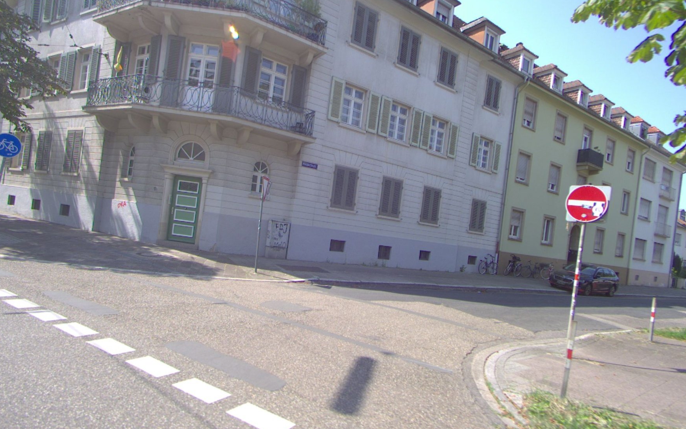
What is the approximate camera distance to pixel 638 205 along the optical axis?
3235 cm

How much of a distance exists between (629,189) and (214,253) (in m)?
32.8

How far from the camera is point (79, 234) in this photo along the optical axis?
45.4 ft

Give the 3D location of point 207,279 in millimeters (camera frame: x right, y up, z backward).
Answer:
(-3412, -1578, -9601)

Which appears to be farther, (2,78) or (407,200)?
(407,200)

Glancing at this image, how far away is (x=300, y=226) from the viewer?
49.2 feet

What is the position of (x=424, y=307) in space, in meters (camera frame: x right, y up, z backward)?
(1.95, -2.15, -9.23)

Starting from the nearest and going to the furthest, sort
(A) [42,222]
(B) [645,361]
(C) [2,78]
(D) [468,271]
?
(B) [645,361]
(C) [2,78]
(A) [42,222]
(D) [468,271]

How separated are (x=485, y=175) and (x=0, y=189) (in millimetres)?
25141

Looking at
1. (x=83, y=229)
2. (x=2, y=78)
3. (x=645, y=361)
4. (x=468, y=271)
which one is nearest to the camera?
(x=645, y=361)

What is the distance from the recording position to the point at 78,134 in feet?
51.5

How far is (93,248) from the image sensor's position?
11448 mm

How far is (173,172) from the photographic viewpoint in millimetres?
13507

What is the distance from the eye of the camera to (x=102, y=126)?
46.9 ft

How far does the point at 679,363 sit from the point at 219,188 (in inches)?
501

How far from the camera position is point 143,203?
13657 mm

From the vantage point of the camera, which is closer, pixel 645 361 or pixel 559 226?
pixel 645 361

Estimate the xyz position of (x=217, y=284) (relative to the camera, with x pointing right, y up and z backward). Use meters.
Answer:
(-2.95, -1.59, -8.94)

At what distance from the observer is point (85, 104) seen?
15.6 m

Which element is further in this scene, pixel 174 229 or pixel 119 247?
pixel 174 229

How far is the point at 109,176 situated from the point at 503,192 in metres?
19.7

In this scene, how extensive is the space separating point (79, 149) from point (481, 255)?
65.3ft

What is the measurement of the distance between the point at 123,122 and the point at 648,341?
678 inches
